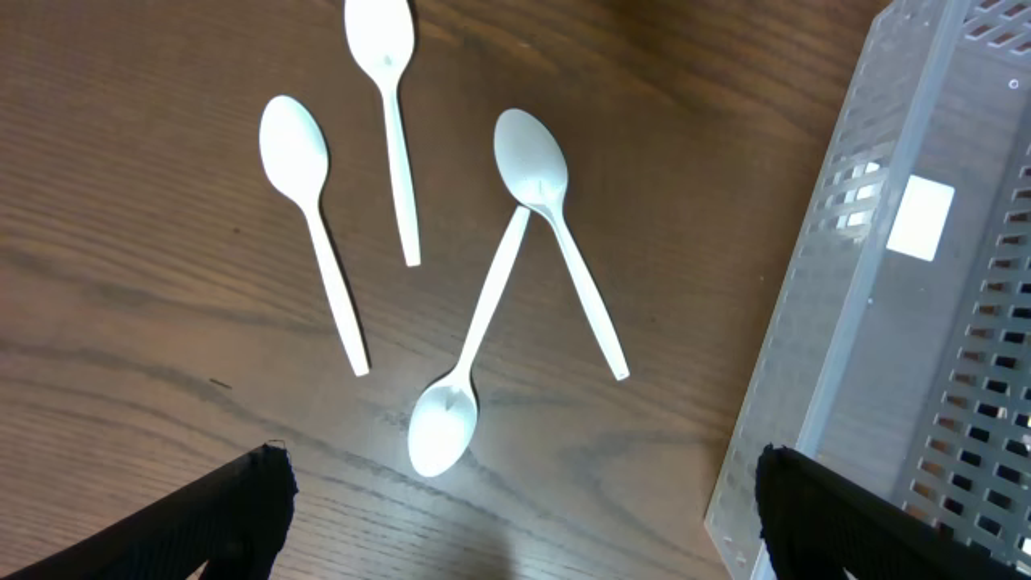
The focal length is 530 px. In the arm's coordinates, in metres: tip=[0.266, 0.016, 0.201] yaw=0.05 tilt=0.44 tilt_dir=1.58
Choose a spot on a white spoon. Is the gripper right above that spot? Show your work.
White spoon: pixel (295, 158)
Spot straight below the gripper: (510, 344)
Offset right in the image ≈ -0.123 m
Offset up in the image ≈ 0.106 m
Image right, in the arm's axes = (cos(yaw), sin(yaw)) = (cos(0.05), sin(0.05)) = (0.999, 0.050)
Image up, in the arm's axes = (-sin(yaw), cos(yaw)) = (-0.050, 0.999)
Move = offset right * image right + offset up * image up = -0.123 * (0.999, 0.050) + 0.106 * (-0.050, 0.999) = (-0.128, 0.100) m
Goal = tip + move = (0.266, 0.016) + (-0.128, 0.100) = (0.138, 0.116) m
Distance to move = sqrt((-0.128)^2 + 0.100^2) = 0.162 m
Lined up (within 0.02 m)? 0.162 >= 0.02, so no
